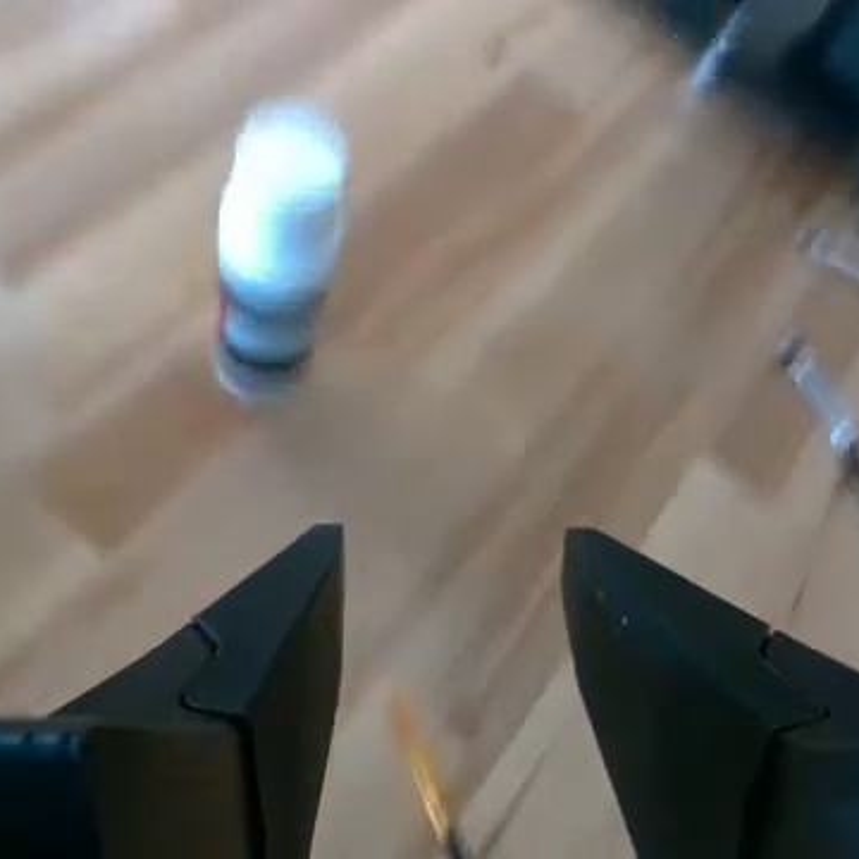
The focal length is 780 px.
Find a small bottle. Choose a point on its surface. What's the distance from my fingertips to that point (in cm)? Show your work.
Where the fingertips would meet: at (448, 570), depth ≈ 11.0 cm
Small bottle: at (285, 192), depth ≈ 18.2 cm
Forward = object depth − fingertip depth = 18.2 − 11.0 = 7.2 cm
Right of the fingertips ≈ -3.2 cm
Down from the fingertips ≈ -7.6 cm
Total distance = √(forward² + right² + down²) = √(7.2² + (-3.2)² + (-7.6)²) = 10.9 cm
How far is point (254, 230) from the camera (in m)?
0.20
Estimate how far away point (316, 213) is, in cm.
18.6
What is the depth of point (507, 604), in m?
0.26
